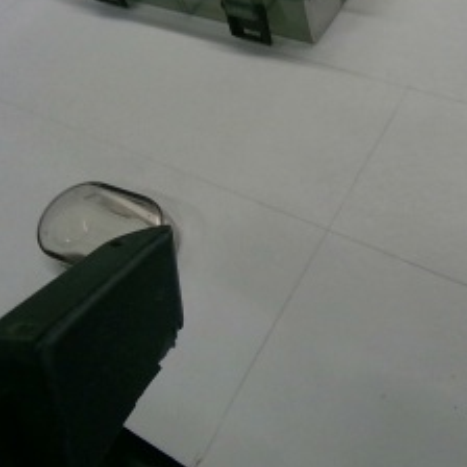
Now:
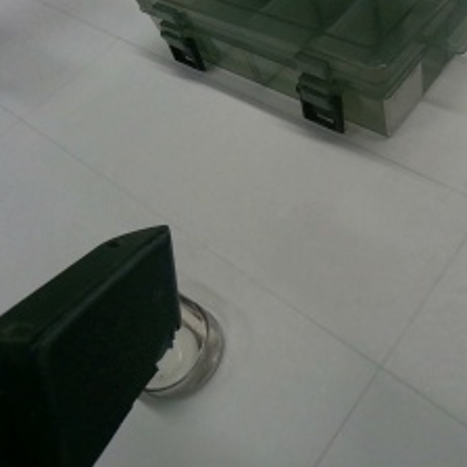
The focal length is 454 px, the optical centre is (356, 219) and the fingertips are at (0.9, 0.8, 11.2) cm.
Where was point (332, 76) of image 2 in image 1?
out of view
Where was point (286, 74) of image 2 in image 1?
[211, 0]
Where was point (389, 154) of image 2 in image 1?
[316, 58]
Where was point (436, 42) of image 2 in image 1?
out of view
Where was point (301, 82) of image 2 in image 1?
out of view
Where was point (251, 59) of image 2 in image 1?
out of view
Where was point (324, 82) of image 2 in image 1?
out of view
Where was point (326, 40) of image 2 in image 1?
out of view
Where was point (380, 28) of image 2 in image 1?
out of view
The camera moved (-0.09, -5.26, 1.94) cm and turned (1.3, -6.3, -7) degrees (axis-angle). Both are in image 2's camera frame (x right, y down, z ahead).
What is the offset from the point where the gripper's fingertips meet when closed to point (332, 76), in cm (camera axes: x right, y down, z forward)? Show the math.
Match in image 1: out of view, so can't triangulate
Depth by eye ≈ 22.8 cm
Right of the camera = (x - centre x) × depth / focal length = (332 - 356) × 22.8 / 454 = -1.2 cm
Down from the camera = (y - centre y) × depth / focal length = (76 - 219) × 22.8 / 454 = -7.2 cm
From the fingertips = (right, down, depth) - fingertips = (-1.2, -7.2, 22.8) - (0.9, 0.8, 11.2) = (-2.1, -8.0, 11.6) cm
Between the fingers? no
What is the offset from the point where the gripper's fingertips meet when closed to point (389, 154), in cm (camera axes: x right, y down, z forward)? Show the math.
Match in image 1: (316, 58)
Lens distortion: small
Corrected for the turn = (316, 58) rotated by (-1.3, 6.3, 7) degrees = (385, 69)
Shift in y = 69 - 154 = -85 px
Pixels from centre = 69 - 219 = -150 px
Depth = (focal length × move down - pixels from centre × move ahead) / shift = (454 × (-5.26) - (-150) × 1.94) / (-85) = (-2388.04 - (-291)) / (-85) = -2097.04 / (-85) = 24.7 cm
Right of the camera = (x - centre x) × depth / focal length = (389 - 356) × 24.7 / 454 = 1.8 cm
Down from the camera = (y - centre y) × depth / focal length = (154 - 219) × 24.7 / 454 = -3.5 cm
From the fingertips = (right, down, depth) - fingertips = (1.8, -3.5, 24.7) - (0.9, 0.8, 11.2) = (0.9, -4.3, 13.5) cm
Between the fingers? no
